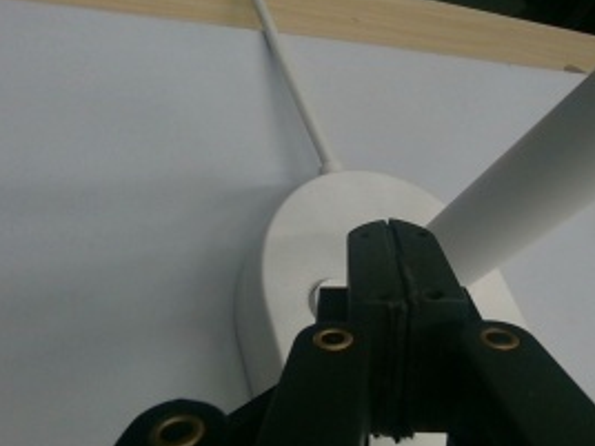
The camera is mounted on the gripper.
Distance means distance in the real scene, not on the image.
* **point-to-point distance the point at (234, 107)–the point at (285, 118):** 24mm
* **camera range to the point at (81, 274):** 158mm
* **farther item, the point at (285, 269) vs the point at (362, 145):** the point at (362, 145)
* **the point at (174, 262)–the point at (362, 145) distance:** 115mm
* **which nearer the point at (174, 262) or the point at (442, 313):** the point at (442, 313)
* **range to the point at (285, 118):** 227mm
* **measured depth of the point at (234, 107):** 219mm
